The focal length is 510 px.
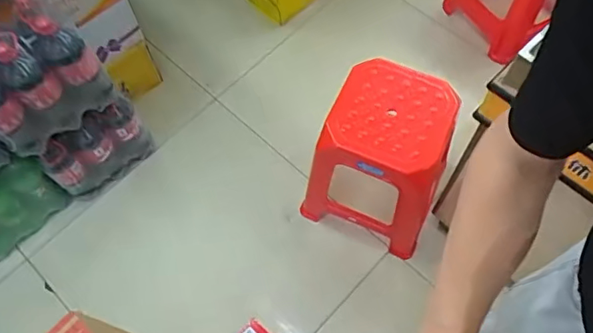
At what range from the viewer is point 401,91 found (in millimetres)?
1262

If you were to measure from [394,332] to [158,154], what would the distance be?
3.012 feet

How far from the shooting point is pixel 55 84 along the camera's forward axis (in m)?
1.136

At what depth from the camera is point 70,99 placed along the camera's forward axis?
1.192 m

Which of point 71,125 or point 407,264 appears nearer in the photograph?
point 71,125

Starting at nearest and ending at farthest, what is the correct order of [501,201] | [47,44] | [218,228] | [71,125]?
[501,201] → [47,44] → [71,125] → [218,228]

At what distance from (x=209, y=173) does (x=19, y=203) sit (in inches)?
21.68

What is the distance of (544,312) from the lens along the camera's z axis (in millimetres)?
638

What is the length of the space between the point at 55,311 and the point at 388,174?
1.051 metres

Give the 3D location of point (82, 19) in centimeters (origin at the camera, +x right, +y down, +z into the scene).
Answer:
(-58.9, -40.5, 141.5)

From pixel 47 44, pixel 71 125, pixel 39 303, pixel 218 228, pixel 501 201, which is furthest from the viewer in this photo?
pixel 218 228

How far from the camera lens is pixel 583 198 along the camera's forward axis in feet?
2.904

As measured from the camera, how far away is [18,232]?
1454 millimetres

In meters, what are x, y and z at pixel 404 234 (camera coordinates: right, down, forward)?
(0.305, 0.191, 1.444)

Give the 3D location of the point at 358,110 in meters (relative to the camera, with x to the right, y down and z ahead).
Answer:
(0.147, -0.132, 1.221)

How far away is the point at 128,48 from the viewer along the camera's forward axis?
1.536m

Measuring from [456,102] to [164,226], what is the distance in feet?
3.320

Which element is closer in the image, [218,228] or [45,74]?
[45,74]

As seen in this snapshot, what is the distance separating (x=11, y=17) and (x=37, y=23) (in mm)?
54

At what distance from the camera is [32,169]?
4.385 feet

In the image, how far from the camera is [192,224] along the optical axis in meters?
1.730

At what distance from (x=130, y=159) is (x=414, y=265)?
931mm
